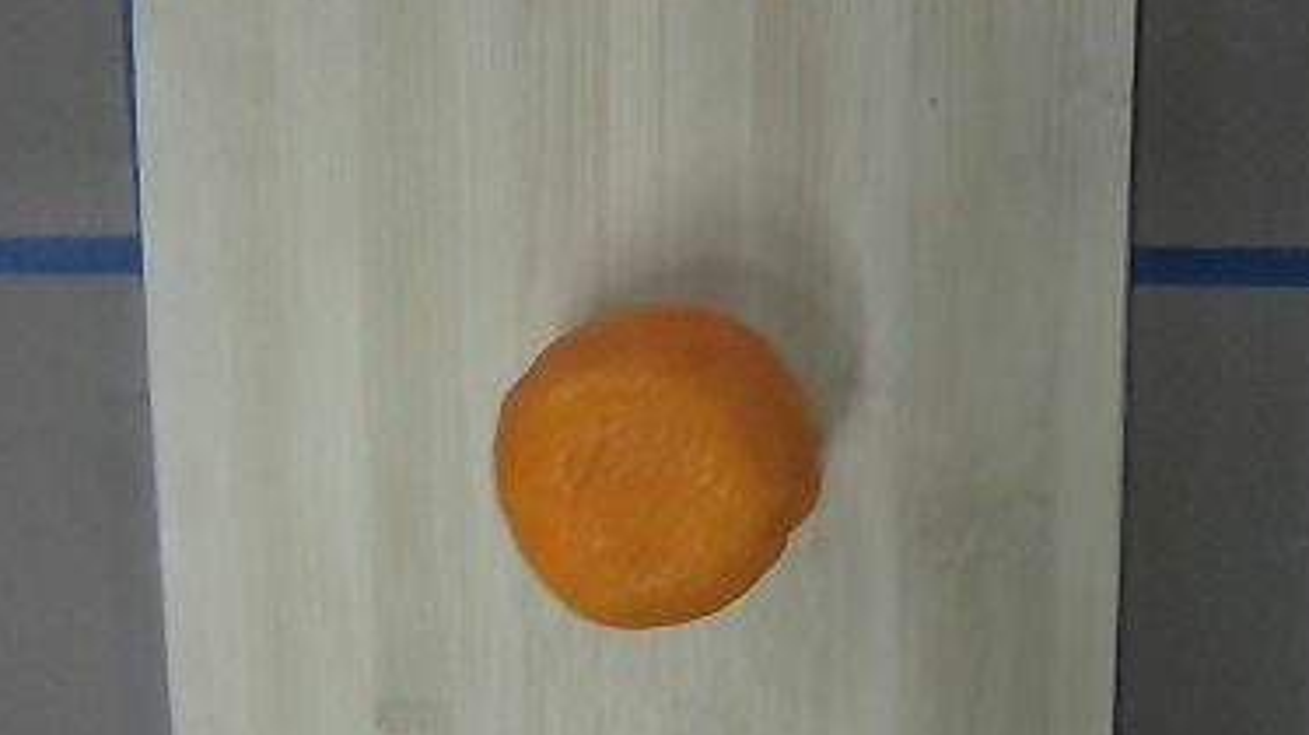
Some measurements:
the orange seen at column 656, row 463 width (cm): 7.2
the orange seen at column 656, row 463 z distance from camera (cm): 34.7
